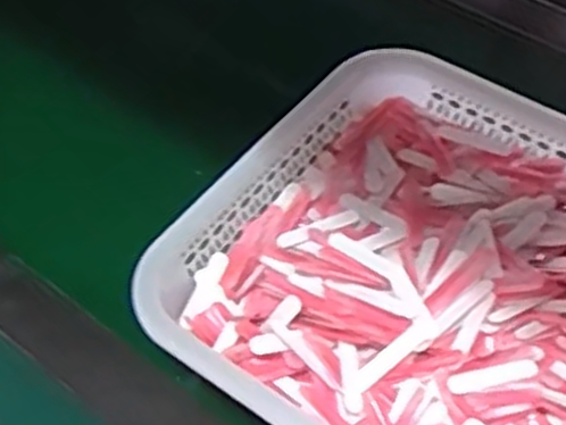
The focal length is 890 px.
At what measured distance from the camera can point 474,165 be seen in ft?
1.815

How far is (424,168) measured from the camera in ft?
1.837

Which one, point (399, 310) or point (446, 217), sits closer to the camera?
point (399, 310)

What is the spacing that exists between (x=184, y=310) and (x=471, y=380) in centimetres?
16.1

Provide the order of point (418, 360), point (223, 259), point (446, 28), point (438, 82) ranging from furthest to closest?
point (446, 28) > point (438, 82) > point (223, 259) > point (418, 360)

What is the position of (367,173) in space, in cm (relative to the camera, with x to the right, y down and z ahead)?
(5.3, -2.4, 55.7)

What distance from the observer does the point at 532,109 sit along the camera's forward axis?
55.4cm

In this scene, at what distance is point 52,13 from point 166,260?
0.582 metres

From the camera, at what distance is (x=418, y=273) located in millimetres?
498

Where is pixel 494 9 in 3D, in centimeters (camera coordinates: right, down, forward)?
(17.8, -16.9, 75.1)

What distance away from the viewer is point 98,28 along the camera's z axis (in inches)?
41.05

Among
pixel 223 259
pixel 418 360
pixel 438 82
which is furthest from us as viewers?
pixel 438 82

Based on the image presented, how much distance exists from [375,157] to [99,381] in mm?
218

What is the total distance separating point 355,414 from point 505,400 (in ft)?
0.255

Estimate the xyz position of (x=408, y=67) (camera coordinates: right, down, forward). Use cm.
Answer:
(8.1, -9.3, 57.6)

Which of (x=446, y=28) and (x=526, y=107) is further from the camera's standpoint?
(x=446, y=28)

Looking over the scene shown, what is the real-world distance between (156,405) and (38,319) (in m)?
0.095

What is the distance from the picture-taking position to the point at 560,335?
46.9cm

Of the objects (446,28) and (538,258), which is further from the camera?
(446,28)

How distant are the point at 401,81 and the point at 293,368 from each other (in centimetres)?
21.2

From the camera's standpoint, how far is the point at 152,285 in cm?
47.9

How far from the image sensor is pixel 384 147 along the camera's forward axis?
565 millimetres

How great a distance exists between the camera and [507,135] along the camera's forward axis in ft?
1.843
